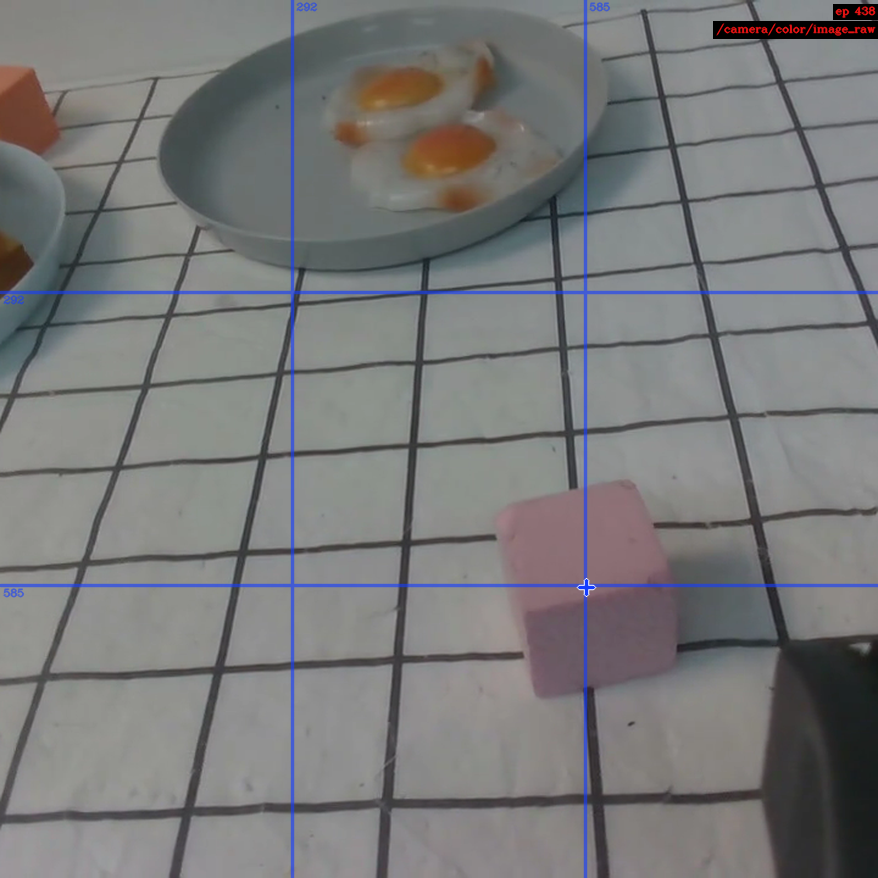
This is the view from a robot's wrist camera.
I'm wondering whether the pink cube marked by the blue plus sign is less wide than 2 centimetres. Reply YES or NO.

NO

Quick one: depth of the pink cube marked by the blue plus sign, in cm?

24.7

